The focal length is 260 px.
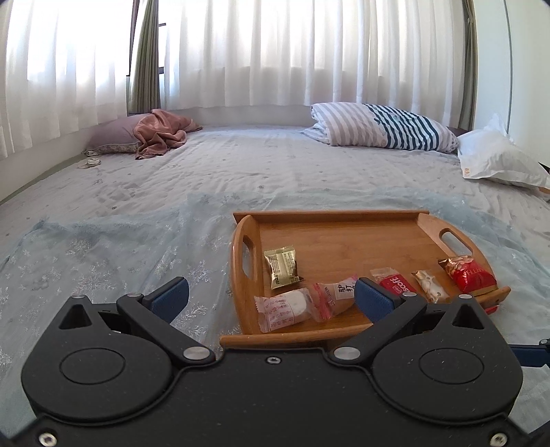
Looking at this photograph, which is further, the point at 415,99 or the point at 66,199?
the point at 415,99

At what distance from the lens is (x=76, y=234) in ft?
1.171

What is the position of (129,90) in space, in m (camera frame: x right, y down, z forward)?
(-0.884, -0.771, 1.254)

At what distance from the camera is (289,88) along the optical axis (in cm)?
151.0

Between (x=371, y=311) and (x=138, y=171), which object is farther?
(x=138, y=171)

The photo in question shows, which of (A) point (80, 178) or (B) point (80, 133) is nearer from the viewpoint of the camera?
(A) point (80, 178)

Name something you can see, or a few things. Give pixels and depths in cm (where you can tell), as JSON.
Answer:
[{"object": "pink blanket", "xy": [162, 132]}, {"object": "white bag", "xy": [498, 162]}, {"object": "striped pillow", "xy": [385, 129], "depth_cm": 117.3}]

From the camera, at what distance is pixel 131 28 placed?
3.635 feet

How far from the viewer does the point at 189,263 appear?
32.2 cm

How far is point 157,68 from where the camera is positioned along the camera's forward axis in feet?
4.316

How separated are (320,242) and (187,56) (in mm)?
1611

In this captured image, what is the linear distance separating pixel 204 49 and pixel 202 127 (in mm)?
535

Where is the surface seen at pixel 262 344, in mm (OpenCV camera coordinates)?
(-10, 110, 203)

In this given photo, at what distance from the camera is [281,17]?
127.3 cm

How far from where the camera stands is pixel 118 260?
1.017 ft

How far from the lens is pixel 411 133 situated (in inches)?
47.83

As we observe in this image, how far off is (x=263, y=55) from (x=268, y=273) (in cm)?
155.5

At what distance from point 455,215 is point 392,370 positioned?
54.5 centimetres
